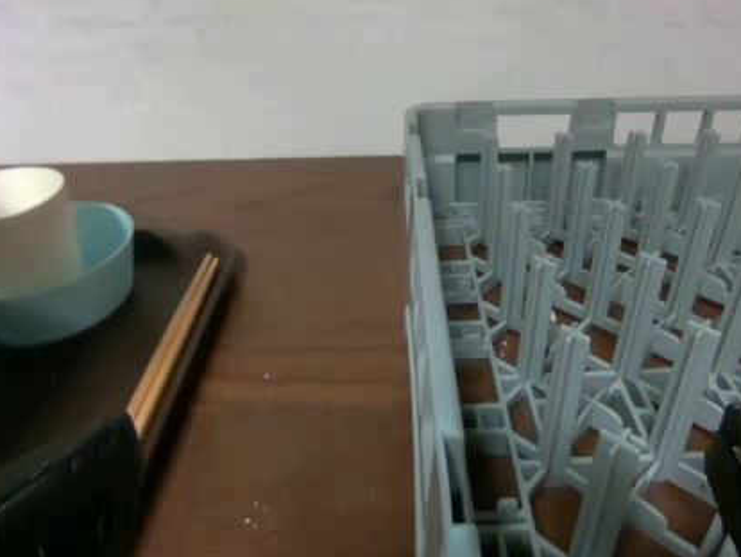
Should you shift left or right to be lined up with the white cup seen at (x=0, y=221)?
a) right
b) left
b
Should you shift left or right to be lined up with the bowl seen at (x=33, y=319)?
a) left
b) right
a
Would the bowl seen at (x=33, y=319) remain out ahead of the end effector after it moves 100 mm forward?
a) Yes
b) No
a
